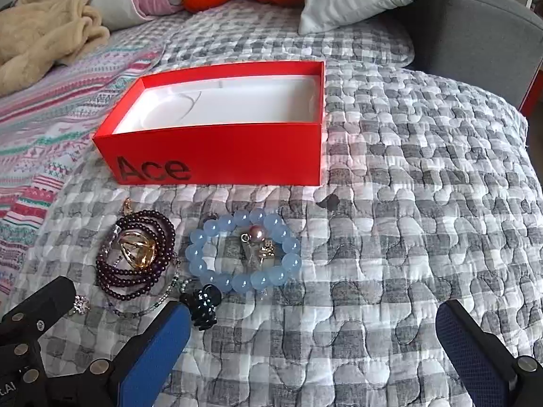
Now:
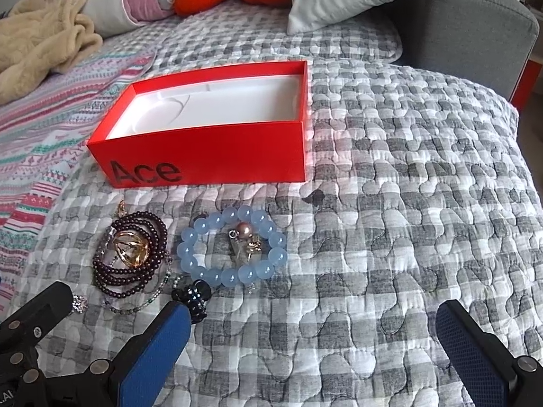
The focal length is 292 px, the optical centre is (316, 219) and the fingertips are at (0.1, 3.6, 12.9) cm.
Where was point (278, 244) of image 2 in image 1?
[292, 250]
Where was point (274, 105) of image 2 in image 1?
[289, 105]
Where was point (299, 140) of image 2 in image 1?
[315, 143]
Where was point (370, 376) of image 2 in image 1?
[384, 386]
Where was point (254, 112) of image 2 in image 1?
[267, 112]
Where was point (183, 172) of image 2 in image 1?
[193, 170]
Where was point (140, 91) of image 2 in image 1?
[149, 85]
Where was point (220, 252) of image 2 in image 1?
[230, 256]
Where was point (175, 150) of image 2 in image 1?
[185, 148]
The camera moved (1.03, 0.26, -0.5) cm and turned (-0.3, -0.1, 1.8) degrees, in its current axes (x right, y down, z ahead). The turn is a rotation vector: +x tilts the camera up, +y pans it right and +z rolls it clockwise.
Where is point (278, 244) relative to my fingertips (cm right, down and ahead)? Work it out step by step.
In image 1: (292, 250)
Lens distortion: small
Without the rotation = (292, 250) rotated by (0.3, 0.1, -1.8) degrees = (293, 249)
Parallax in x = 293 − 278 = 15 px
Pixels from centre = 293 − 316 = -23 px
Depth = (focal length × move right − pixels from centre × move ahead) ÷ parallax = (292 × 1.03 − (-23) × (-0.5)) ÷ 15 = (300.76 − 11.5) ÷ 15 = 289.26 ÷ 15 = 19.3 cm
Right of the camera = (x − centre x) × depth ÷ focal length = (278 − 316) × 19.3 ÷ 292 = -2.5 cm
Down from the camera = (y − centre y) × depth ÷ focal length = (244 − 219) × 19.3 ÷ 292 = 1.7 cm
From the fingertips = (right, down, depth) − fingertips = (-2.5, 1.7, 19.3) − (0.1, 3.6, 12.9) = (-2.6, -1.9, 6.4) cm
Between the fingers? no
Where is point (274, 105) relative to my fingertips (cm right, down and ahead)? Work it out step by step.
In image 1: (289, 105)
Lens distortion: too large to triangulate
Estimated depth ≈ 21.8 cm
Right of the camera ≈ -3.3 cm
Down from the camera ≈ -9.1 cm
From the fingertips = (right, down, depth) − fingertips = (-3.3, -9.1, 21.8) − (0.1, 3.6, 12.9) = (-3.4, -12.7, 8.9) cm
Between the fingers? no
